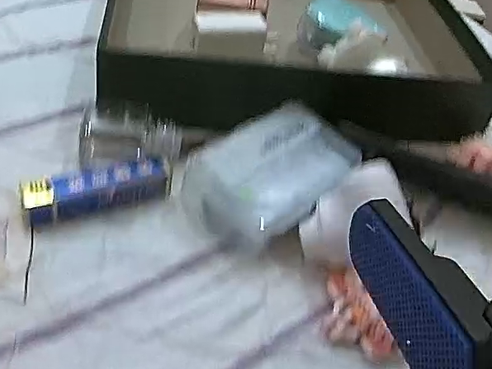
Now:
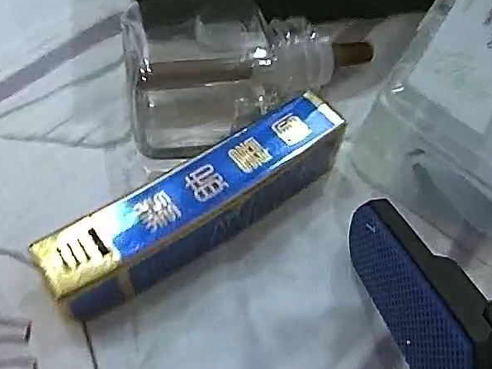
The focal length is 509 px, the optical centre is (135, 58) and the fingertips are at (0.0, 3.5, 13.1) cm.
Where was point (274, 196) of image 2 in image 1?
[131, 196]
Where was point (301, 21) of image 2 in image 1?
[173, 124]
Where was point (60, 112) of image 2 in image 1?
[46, 143]
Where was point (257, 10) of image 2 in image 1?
[149, 112]
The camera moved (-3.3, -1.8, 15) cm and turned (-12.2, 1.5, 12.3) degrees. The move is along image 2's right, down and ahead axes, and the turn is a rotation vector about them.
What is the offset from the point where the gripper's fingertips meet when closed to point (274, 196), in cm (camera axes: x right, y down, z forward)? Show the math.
Same point in image 1: (131, 196)
Lens distortion: large, but it has little effect on this depth
With the camera's turn undone = (131, 196) rotated by (12.2, -1.5, -12.3) degrees = (135, 84)
Shift in x = 135 - 274 = -139 px
Pixels from centre = 135 - 135 = 0 px
Depth = (focal length × move right - pixels from centre × move ahead) / shift = (509 × (-3.3) - 0 × 15) / (-139) = (-1679.7 - 0) / (-139) = -1679.7 / (-139) = 12.1 cm
Right of the camera ≈ 3.5 cm
Down from the camera ≈ 3.5 cm
From the fingertips = (right, down, depth) - fingertips = (3.5, 3.5, 12.1) - (0.0, 3.5, 13.1) = (3.5, 0.0, -1.0) cm
Would the fingertips close on that exact spot? maybe
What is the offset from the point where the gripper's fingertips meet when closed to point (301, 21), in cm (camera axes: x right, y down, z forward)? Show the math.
Same point in image 1: (173, 124)
Lens distortion: small
With the camera's turn undone = (173, 124) rotated by (12.2, -1.5, -12.3) degrees = (161, 8)
Shift in x = 161 - 301 = -140 px
Pixels from centre = 161 - 135 = 26 px
Depth = (focal length × move right - pixels from centre × move ahead) / shift = (509 × (-3.3) - 26 × 15) / (-140) = (-1679.7 - 390) / (-140) = -2069.7 / (-140) = 14.8 cm
Right of the camera ≈ 5.0 cm
Down from the camera ≈ -1.1 cm
From the fingertips = (right, down, depth) - fingertips = (5.0, -1.1, 14.8) - (0.0, 3.5, 13.1) = (5.0, -4.6, 1.7) cm
Would the fingertips close on that exact spot? no
